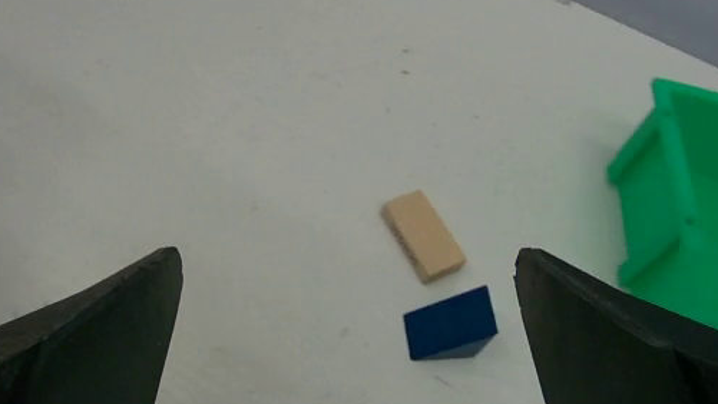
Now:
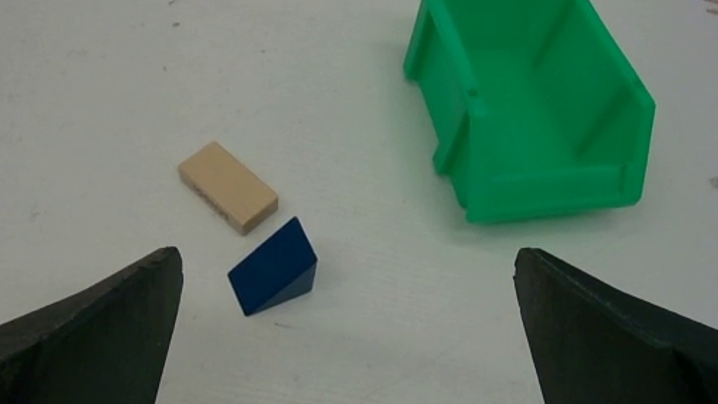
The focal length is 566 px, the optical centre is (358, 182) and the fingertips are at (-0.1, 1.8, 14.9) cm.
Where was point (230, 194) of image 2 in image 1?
[424, 243]
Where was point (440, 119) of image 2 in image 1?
[637, 234]
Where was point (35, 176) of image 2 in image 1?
[260, 175]
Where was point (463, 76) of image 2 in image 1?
[683, 202]
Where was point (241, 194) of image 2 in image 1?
[434, 246]
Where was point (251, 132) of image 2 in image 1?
[452, 191]
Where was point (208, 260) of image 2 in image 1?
[389, 297]
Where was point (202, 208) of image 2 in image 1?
[395, 248]
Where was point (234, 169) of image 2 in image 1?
[433, 222]
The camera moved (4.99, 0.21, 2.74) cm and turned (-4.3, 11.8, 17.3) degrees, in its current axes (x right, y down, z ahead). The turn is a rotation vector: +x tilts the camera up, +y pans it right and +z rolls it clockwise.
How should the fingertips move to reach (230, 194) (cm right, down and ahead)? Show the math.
Same point in image 1: (424, 243)
Lens distortion: small
Without the rotation = (424, 243) rotated by (4.3, -11.8, -17.3) degrees = (317, 196)
Disparity in x = 317 - 230 = 87 px
Pixels from centre = 317 - 358 = -41 px
Depth = (focal length * move right - pixels from centre * move ahead) / disparity = (566 * 4.99 - (-41) * 2.74) / 87 = (2824.34 - (-112.34)) / 87 = 2936.68 / 87 = 33.8 cm
Right of the camera = (x - centre x) * depth / focal length = (230 - 358) * 33.8 / 566 = -7.6 cm
Down from the camera = (y - centre y) * depth / focal length = (194 - 182) * 33.8 / 566 = 0.7 cm
From the fingertips = (right, down, depth) - fingertips = (-7.6, 0.7, 33.8) - (-0.1, 1.8, 14.9) = (-7.5, -1.1, 18.9) cm
If I closed now, would that point be between the fingertips? no
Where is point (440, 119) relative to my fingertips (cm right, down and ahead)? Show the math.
Same point in image 1: (637, 234)
Lens distortion: small
Without the rotation = (637, 234) rotated by (4.3, -11.8, -17.3) degrees = (502, 127)
Disparity in x = 502 - 440 = 62 px
Pixels from centre = 502 - 358 = 144 px
Depth = (focal length * move right - pixels from centre * move ahead) / disparity = (566 * 4.99 - 144 * 2.74) / 62 = (2824.34 - 394.56) / 62 = 2429.78 / 62 = 39.2 cm
Right of the camera = (x - centre x) * depth / focal length = (440 - 358) * 39.2 / 566 = 5.7 cm
Down from the camera = (y - centre y) * depth / focal length = (119 - 182) * 39.2 / 566 = -4.4 cm
From the fingertips = (right, down, depth) - fingertips = (5.7, -4.4, 39.2) - (-0.1, 1.8, 14.9) = (5.8, -6.2, 24.3) cm
If I closed now, would that point be between the fingertips? no
